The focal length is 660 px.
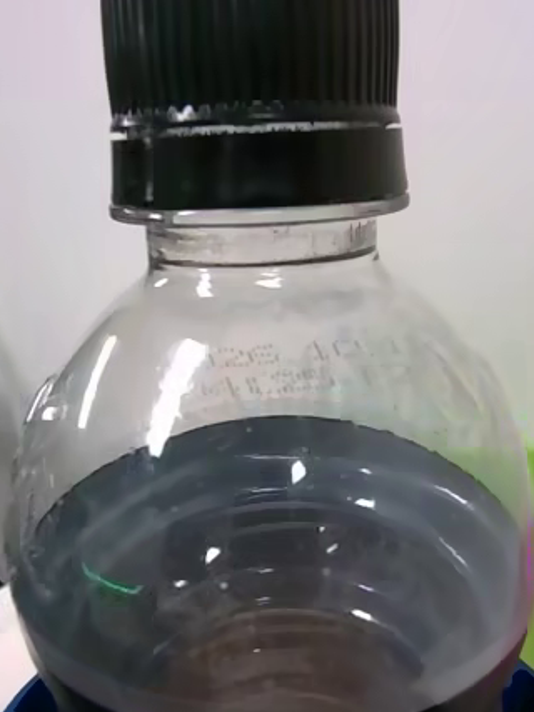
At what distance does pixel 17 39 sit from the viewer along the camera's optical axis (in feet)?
2.702

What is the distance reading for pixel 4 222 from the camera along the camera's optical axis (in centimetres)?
103.6

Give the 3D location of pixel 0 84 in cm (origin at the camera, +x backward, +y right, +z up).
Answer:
(-89.3, -34.5, 35.1)

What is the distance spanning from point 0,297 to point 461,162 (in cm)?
93.0

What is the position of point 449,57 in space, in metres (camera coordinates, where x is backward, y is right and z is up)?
(-0.412, 0.110, 0.179)

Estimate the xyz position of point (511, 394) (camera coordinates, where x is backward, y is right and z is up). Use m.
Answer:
(-0.442, 0.166, -0.026)

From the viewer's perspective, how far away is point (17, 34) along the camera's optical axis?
819mm

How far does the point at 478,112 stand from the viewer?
407mm

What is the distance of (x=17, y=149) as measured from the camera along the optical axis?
917 mm

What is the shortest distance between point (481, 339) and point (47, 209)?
65.6cm

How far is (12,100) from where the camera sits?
2.898 ft

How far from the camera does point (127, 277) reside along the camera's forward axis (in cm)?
79.6

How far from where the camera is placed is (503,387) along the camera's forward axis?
445 millimetres

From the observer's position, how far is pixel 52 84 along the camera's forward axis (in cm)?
79.0
